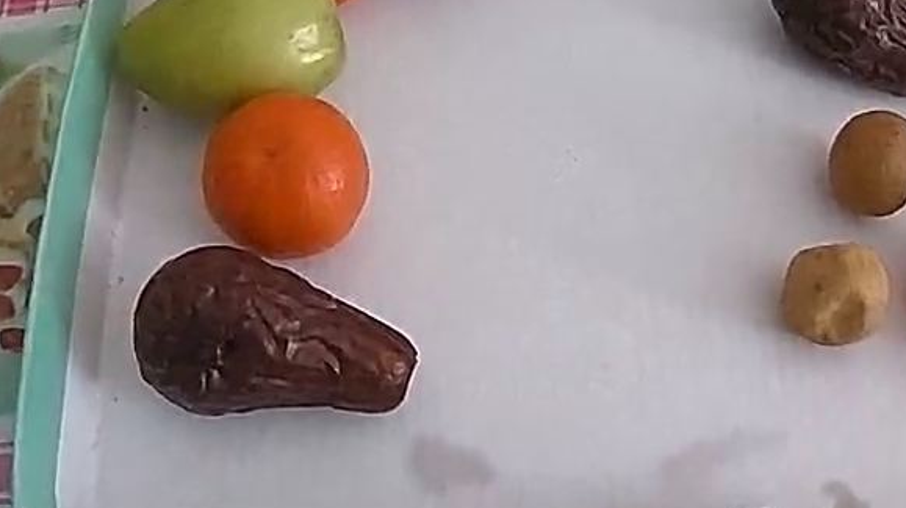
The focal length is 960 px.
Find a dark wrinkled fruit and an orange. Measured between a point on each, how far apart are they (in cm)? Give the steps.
Dark wrinkled fruit: at (230, 332), depth ≈ 17.6 cm
Orange: at (282, 171), depth ≈ 19.1 cm
Offset in the image plane ≈ 3.2 cm
Depth offset = 19.1 - 17.6 = 1.5 cm
Total distance = √(offset in the image plane² + depth offset²) = √(3.2² + 1.5²) = 3.5 cm
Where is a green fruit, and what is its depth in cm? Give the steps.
Position in the image: (238, 28)
Opposite edges: (118, 65), (337, 13)
Size in pixels = √((337 - 118)² + (65 - 13)²) = 225 px
Actual size ≈ 5.2 cm
Depth = focal length × actual size / size in pixels = 960 × 5.2 / 225 = 22.2 cm
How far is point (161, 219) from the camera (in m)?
0.22
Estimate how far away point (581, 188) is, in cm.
22.1
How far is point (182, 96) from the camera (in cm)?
20.9
